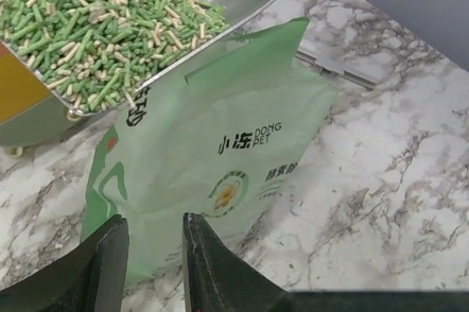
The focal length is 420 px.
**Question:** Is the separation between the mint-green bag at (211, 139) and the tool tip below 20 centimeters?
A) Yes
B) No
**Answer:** A

